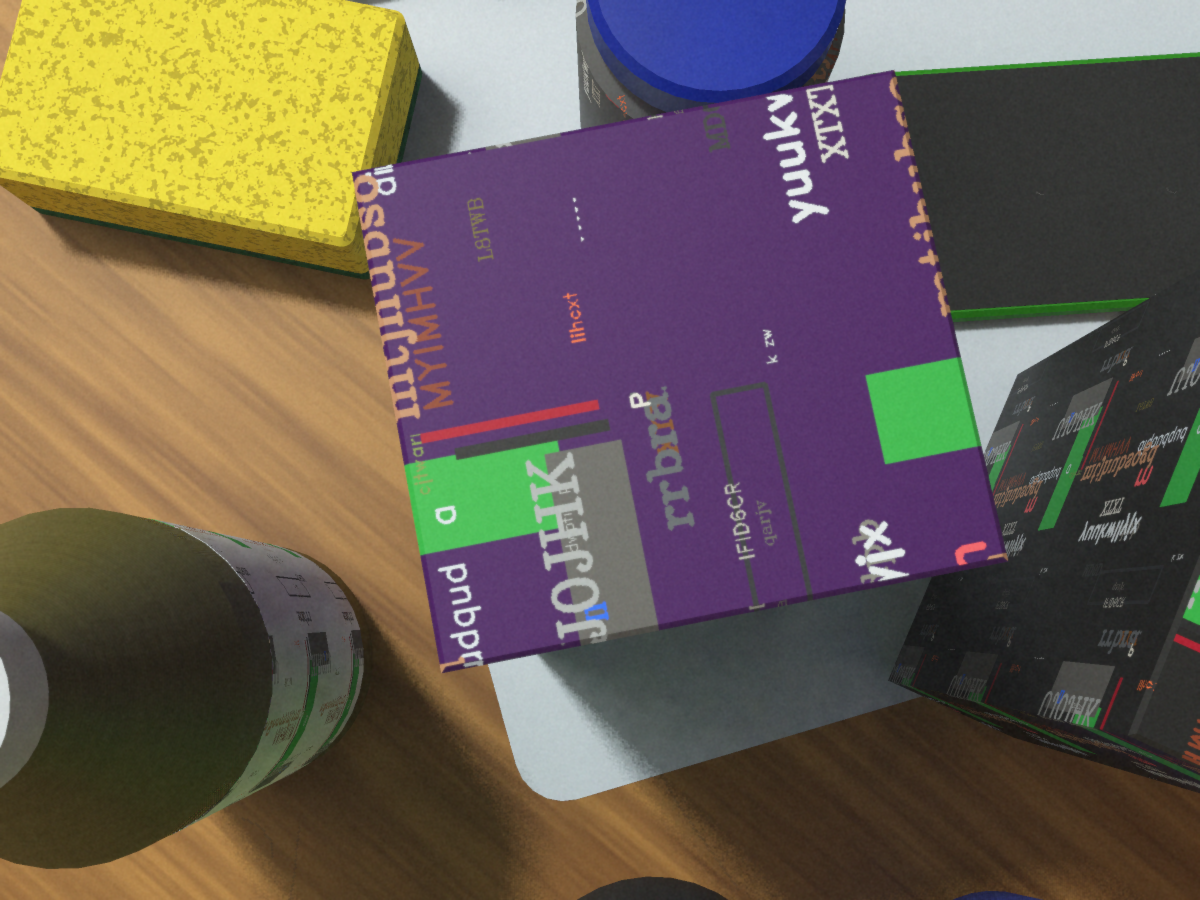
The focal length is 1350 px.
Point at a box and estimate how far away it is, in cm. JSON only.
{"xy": [673, 371], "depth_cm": 18.0}
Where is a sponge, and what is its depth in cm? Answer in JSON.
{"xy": [209, 119], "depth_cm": 35.4}
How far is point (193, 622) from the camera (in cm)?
23.3
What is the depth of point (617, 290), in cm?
18.1
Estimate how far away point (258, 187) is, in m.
0.352
